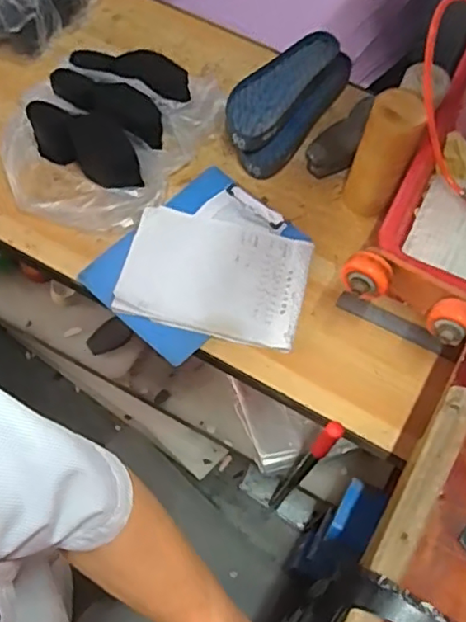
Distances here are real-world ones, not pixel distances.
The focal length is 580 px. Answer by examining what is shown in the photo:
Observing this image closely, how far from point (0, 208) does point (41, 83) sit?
0.274 m

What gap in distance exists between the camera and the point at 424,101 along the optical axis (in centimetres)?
85.6

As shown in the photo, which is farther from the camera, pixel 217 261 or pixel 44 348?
pixel 44 348

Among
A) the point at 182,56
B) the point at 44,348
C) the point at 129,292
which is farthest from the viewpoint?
the point at 44,348

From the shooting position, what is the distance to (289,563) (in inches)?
55.00

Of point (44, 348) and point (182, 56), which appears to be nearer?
point (182, 56)

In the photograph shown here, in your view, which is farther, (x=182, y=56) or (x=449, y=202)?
(x=182, y=56)

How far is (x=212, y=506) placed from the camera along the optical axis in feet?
4.905

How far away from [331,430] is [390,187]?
1.288 feet

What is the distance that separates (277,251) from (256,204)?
3.82 inches

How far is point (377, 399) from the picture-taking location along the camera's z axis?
87.7cm

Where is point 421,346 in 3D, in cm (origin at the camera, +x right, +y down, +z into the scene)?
(29.2, 5.8, 92.5)

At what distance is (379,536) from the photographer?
57.4 cm

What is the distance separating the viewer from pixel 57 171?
1.046 m

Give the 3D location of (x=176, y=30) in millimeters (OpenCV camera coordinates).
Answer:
(-111, -538, 1210)

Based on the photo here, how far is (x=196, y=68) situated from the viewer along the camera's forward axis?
118.5cm

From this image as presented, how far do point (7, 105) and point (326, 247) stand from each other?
0.640 meters

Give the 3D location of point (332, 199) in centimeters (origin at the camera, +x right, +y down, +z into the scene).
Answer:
(17.0, -18.7, 104.8)

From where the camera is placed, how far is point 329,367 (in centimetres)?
89.8

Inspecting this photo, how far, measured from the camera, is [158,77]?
41.65 inches

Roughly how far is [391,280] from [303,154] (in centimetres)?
38.5

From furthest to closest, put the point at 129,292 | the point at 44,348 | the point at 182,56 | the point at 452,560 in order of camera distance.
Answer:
1. the point at 44,348
2. the point at 182,56
3. the point at 129,292
4. the point at 452,560

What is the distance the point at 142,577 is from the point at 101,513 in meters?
0.085
